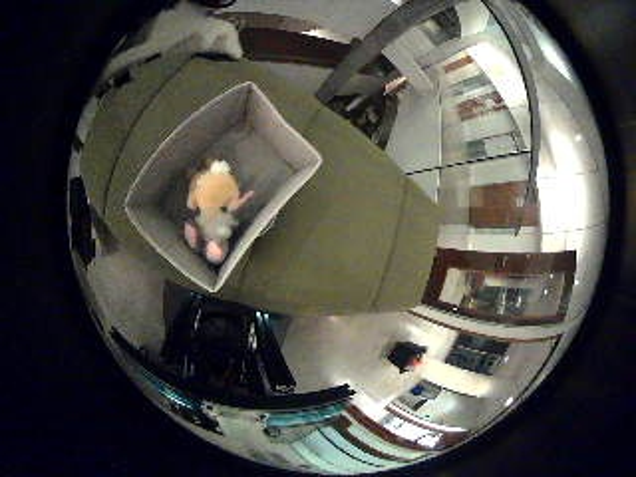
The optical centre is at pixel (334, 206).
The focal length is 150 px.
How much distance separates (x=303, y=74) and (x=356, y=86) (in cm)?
186.3

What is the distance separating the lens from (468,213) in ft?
5.321

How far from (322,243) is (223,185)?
33.9 cm

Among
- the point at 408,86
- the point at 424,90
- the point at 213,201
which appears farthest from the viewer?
the point at 408,86

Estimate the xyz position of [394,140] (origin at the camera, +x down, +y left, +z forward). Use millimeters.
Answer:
(-1711, -1569, 3673)

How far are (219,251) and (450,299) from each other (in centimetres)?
264.7

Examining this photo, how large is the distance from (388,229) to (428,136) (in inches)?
126.65

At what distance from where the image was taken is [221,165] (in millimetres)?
213

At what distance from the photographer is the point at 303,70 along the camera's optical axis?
2934 millimetres

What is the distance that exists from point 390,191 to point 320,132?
406 millimetres

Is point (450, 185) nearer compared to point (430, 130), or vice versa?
point (450, 185)

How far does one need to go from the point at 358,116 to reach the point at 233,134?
455.5 centimetres

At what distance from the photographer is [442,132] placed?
2609mm

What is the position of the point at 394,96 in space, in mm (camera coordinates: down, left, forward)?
(-3941, -2137, 4493)

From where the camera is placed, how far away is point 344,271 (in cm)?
51.3

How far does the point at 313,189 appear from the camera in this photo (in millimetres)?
465

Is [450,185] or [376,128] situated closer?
[450,185]

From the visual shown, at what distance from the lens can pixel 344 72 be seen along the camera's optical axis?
3627 millimetres

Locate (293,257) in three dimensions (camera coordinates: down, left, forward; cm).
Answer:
(16.2, 13.0, 42.0)

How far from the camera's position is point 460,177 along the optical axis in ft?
6.265

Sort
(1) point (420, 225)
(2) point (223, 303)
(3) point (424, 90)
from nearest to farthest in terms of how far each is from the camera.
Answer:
(2) point (223, 303) → (1) point (420, 225) → (3) point (424, 90)

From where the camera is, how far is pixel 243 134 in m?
0.337

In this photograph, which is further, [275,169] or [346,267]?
[346,267]
